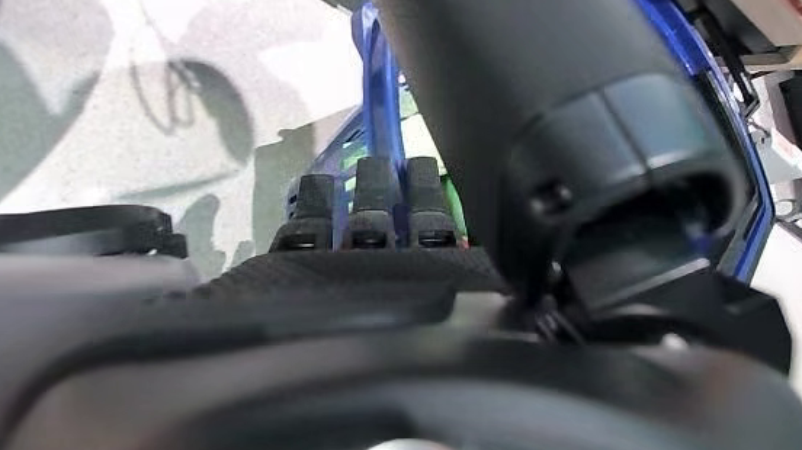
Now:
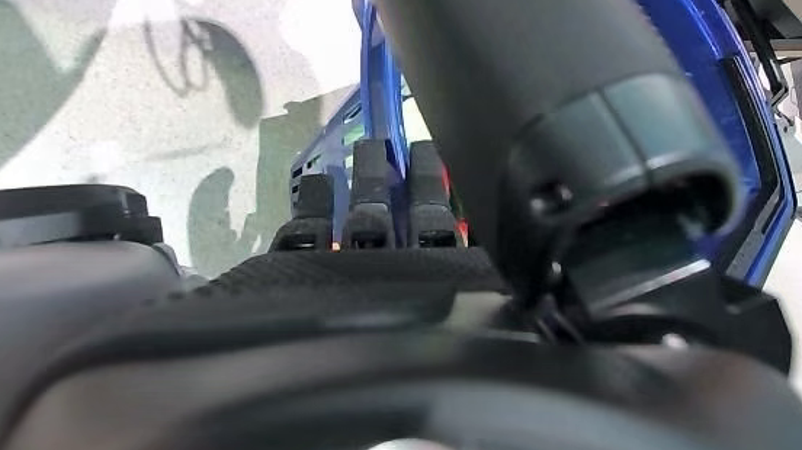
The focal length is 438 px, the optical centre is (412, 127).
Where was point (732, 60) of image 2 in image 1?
[705, 75]
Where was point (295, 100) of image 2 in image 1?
[289, 127]
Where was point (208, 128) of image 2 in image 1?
[206, 156]
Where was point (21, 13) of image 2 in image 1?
[21, 49]
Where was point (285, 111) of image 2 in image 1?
[280, 138]
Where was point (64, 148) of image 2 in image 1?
[64, 180]
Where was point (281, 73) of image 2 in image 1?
[275, 101]
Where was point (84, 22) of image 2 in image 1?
[83, 56]
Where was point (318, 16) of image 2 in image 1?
[311, 44]
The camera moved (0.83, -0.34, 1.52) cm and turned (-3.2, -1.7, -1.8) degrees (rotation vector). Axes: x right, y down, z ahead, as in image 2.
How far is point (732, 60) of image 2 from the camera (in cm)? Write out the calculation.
Match in image 1: (705, 75)
Lens distortion: small
Without the rotation = (705, 75) rotated by (3.2, 1.7, 1.8) degrees = (729, 58)
Parallax in x = 729 - 732 = -3 px, too small to triangulate
Depth ≈ 46.5 cm
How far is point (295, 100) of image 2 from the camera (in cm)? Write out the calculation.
Match in image 1: (289, 127)
Lens distortion: small
Without the rotation = (289, 127) rotated by (3.2, 1.7, 1.8) degrees = (303, 99)
Parallax in x = 303 - 295 = 8 px, too small to triangulate
Depth ≈ 53.1 cm
